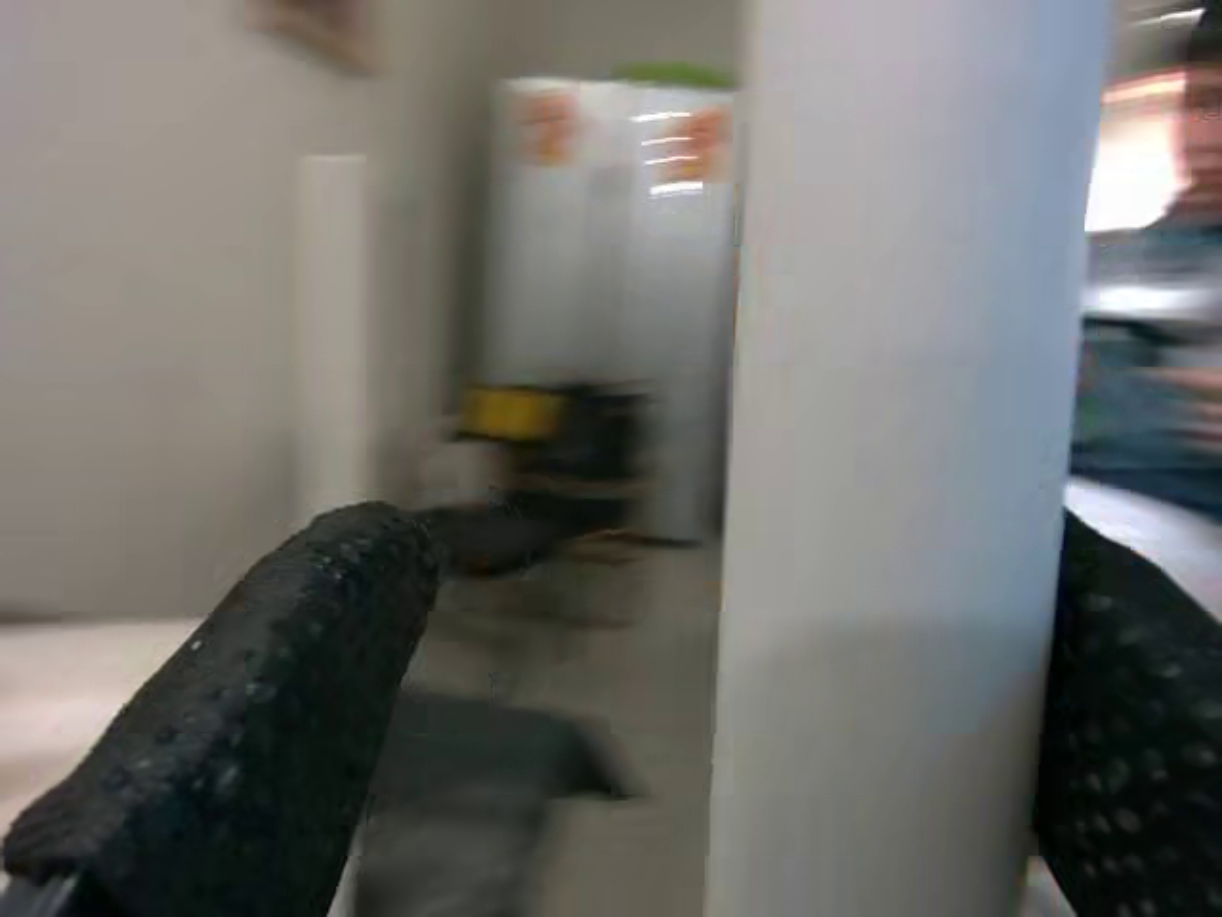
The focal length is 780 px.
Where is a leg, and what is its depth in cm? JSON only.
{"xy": [898, 461], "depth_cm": 6.6}
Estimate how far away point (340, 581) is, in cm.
7.2
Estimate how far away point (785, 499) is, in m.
0.07
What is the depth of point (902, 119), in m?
0.06
